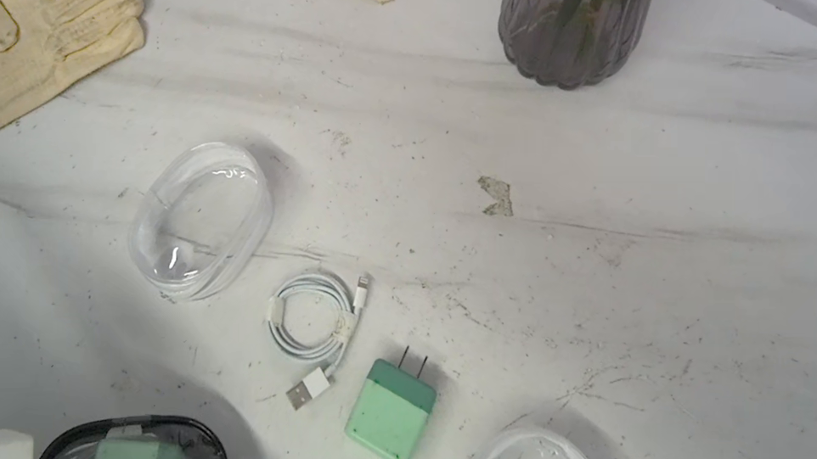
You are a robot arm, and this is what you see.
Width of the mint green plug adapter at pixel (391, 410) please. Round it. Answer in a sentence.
The breadth of the mint green plug adapter at pixel (391, 410) is about 4cm.
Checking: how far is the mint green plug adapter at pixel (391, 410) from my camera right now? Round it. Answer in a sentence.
Looking through the camera, the mint green plug adapter at pixel (391, 410) is about 33cm away.
